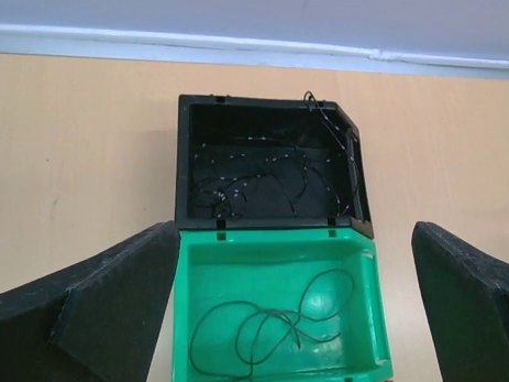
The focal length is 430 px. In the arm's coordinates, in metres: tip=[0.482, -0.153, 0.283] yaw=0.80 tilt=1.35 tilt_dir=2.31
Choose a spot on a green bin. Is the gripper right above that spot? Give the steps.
Green bin: at (276, 309)
Where the gripper would land: (233, 327)
Error right in the image ≈ 0.038 m
Error up in the image ≈ 0.016 m
Image right, in the arm's axes = (cos(yaw), sin(yaw)) = (cos(0.80), sin(0.80)) = (0.697, 0.717)
Image up, in the arm's axes = (-sin(yaw), cos(yaw)) = (-0.717, 0.697)
Move = error right × image right + error up × image up = 0.038 × (0.697, 0.717) + 0.016 × (-0.717, 0.697) = (0.015, 0.038) m
Goal = tip + move = (0.482, -0.153) + (0.015, 0.038) = (0.497, -0.115) m
Length of the move = √(0.015² + 0.038²) = 0.041 m
Lined up (within 0.02 m)? 0.041 ≥ 0.02, so no
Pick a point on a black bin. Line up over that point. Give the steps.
Black bin: at (270, 166)
Where the gripper would land: (233, 327)
Error right in the image ≈ 0.027 m
Error up in the image ≈ 0.157 m
Image right, in the arm's axes = (cos(yaw), sin(yaw)) = (cos(0.80), sin(0.80)) = (0.697, 0.717)
Image up, in the arm's axes = (-sin(yaw), cos(yaw)) = (-0.717, 0.697)
Move = error right × image right + error up × image up = 0.027 × (0.697, 0.717) + 0.157 × (-0.717, 0.697) = (-0.094, 0.129) m
Goal = tip + move = (0.482, -0.153) + (-0.094, 0.129) = (0.388, -0.024) m
Length of the move = √((-0.094)² + 0.129²) = 0.160 m
Lined up before the move (within 0.02 m)? 0.160 ≥ 0.02, so no
